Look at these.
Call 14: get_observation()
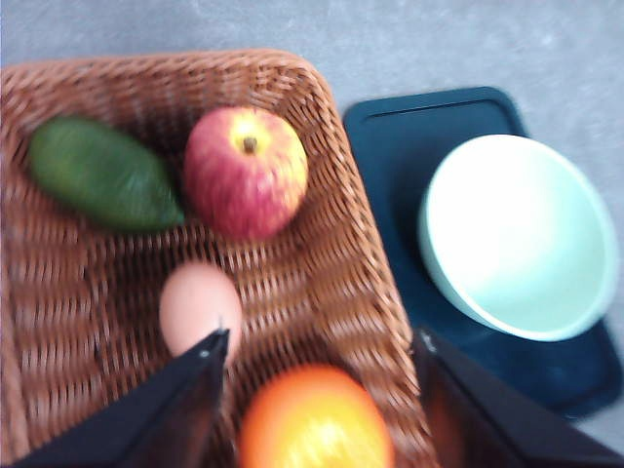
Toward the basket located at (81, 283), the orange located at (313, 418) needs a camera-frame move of 13.4 cm left, 6.1 cm up and 3.9 cm forward.
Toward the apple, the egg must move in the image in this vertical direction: up.
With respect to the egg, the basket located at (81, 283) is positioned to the left in the frame.
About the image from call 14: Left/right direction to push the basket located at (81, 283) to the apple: right.
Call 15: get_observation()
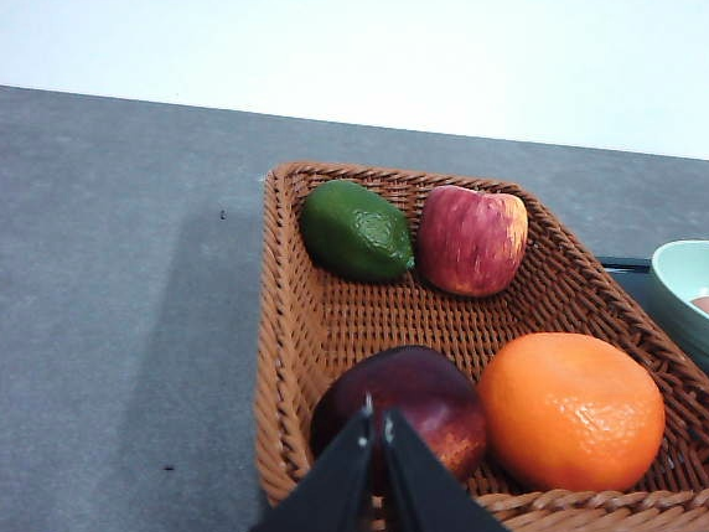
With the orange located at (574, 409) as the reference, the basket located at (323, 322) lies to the left in the picture.
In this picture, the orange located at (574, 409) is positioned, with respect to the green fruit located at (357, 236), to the right.
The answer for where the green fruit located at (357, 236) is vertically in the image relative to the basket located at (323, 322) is up.
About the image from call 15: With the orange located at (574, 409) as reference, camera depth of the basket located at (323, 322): farther.
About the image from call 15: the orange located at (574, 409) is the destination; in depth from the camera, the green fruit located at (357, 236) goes closer
